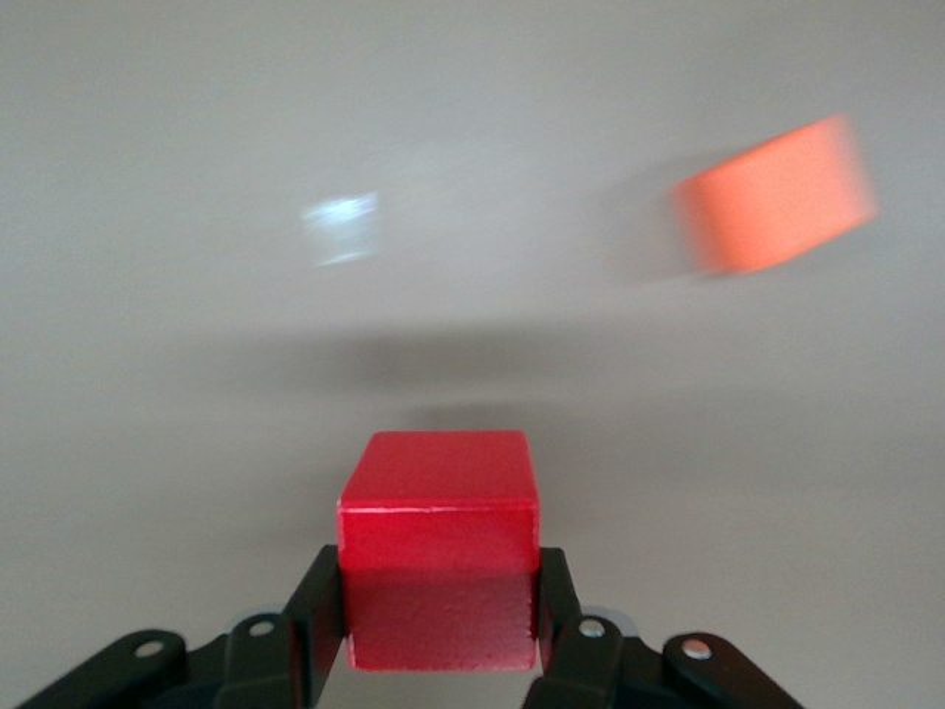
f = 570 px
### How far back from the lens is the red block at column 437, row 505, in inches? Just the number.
5.6

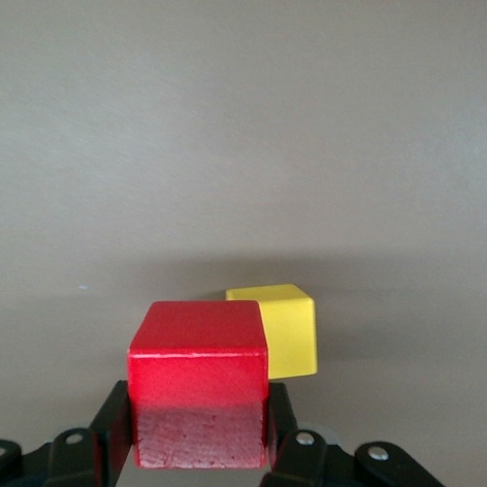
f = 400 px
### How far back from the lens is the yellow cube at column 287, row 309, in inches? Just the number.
9.6

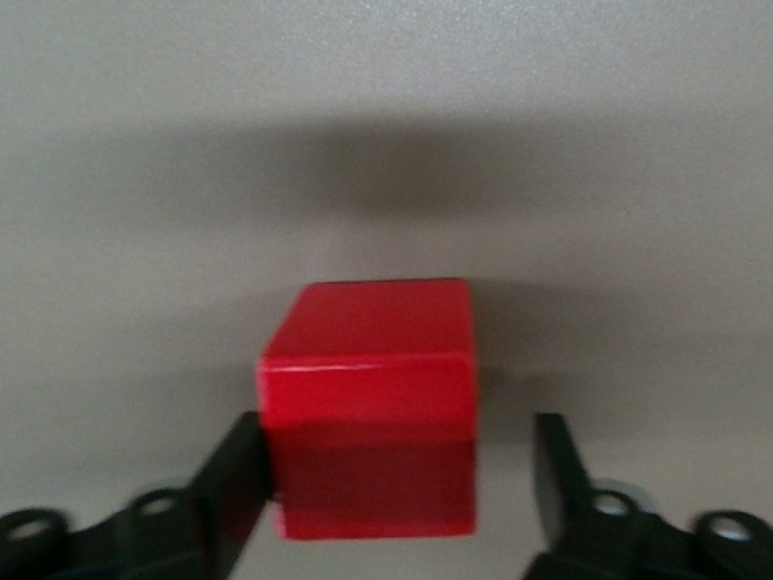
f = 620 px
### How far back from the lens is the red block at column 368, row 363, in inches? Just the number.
5.3

